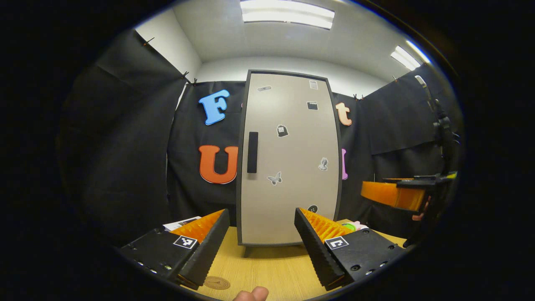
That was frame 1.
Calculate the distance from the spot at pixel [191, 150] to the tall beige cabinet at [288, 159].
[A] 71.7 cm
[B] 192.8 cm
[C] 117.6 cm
A
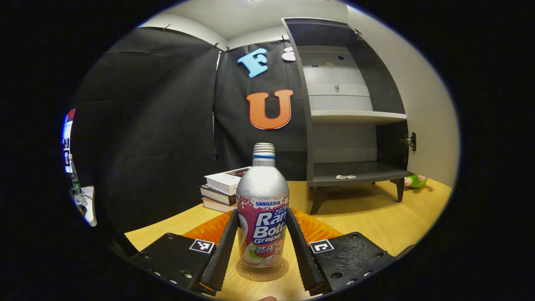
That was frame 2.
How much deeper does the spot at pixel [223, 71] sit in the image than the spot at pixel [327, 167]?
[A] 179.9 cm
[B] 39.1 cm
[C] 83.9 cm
B
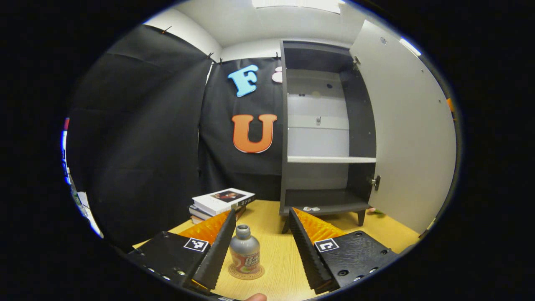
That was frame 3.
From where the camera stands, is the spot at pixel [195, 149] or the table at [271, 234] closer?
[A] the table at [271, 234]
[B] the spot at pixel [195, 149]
A
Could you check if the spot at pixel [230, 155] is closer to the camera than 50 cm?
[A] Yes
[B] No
B
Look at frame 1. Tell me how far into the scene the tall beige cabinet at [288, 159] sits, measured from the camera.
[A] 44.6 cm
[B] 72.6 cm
A
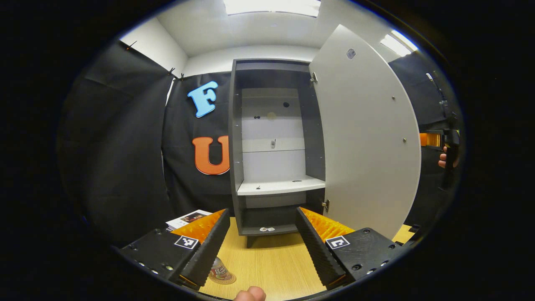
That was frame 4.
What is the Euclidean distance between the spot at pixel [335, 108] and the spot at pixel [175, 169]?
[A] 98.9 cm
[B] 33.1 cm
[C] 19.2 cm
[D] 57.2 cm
A
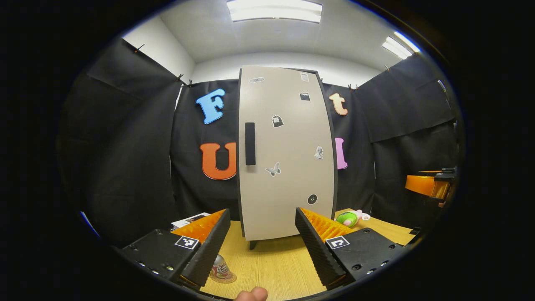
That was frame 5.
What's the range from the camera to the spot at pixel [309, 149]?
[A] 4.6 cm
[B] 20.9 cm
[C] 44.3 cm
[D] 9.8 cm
C
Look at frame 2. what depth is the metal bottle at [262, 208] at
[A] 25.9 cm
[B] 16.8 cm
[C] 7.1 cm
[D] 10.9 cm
D
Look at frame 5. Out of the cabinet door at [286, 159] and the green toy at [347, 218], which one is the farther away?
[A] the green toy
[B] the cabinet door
A
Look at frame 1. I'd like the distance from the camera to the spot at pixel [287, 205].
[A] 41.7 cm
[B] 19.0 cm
A
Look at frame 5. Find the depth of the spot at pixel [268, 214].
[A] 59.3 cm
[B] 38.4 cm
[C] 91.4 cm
B
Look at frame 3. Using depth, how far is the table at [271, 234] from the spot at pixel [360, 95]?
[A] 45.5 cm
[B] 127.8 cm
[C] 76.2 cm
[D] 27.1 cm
C
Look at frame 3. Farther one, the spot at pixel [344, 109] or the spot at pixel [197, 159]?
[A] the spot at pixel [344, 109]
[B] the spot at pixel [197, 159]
B
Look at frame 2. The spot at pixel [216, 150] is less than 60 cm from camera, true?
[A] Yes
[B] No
B
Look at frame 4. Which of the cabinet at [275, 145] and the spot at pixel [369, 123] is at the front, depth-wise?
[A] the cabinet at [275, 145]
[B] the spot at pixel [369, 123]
B
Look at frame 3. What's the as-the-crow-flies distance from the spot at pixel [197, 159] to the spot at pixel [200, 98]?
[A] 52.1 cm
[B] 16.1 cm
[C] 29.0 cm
A
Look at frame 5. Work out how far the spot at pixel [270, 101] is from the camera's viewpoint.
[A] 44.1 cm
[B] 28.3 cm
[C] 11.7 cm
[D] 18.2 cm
A
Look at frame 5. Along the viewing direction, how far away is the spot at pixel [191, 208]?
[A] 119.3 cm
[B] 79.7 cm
B
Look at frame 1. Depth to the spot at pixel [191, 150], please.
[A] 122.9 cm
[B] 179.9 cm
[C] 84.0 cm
C
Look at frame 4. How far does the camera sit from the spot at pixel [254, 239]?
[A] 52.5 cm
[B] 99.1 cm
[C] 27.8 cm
A
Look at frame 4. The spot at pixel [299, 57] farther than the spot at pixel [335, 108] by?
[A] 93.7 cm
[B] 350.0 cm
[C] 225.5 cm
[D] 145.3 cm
A
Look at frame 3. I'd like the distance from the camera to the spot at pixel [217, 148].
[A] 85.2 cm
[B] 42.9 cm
A
